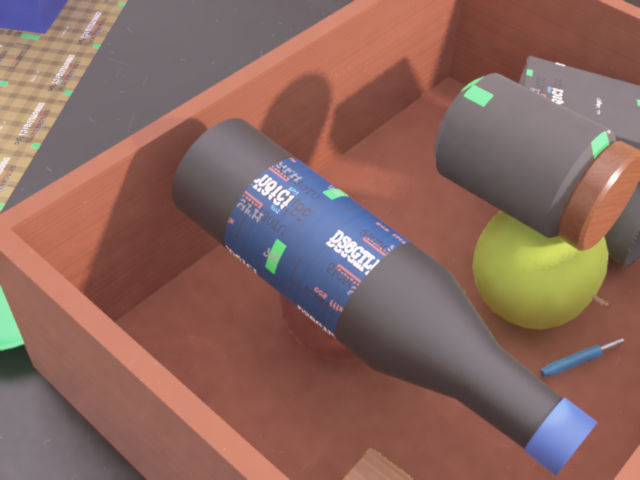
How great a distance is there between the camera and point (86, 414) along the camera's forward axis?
465mm

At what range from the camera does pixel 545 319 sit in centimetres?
47.9

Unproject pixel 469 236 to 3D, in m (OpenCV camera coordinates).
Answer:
(0.101, -0.002, 0.567)

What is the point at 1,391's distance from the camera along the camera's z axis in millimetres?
482

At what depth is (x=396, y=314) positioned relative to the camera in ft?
1.236

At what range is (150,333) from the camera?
0.508 m

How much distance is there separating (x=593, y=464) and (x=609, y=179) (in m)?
0.160

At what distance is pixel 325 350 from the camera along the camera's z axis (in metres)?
0.464

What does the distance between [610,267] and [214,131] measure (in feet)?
0.929

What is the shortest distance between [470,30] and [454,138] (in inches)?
8.80

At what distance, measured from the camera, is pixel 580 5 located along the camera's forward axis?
562 millimetres

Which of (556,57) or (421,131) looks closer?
(556,57)

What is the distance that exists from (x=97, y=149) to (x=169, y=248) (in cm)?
14.4

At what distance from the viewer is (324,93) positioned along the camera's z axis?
0.553m

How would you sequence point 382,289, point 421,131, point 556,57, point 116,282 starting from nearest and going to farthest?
point 382,289
point 116,282
point 556,57
point 421,131

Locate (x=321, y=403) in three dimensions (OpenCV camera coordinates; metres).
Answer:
(0.001, 0.093, 0.480)

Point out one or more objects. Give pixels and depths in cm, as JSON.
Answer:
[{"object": "bottle", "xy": [366, 285], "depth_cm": 38.4}]

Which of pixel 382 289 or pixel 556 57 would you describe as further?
pixel 556 57
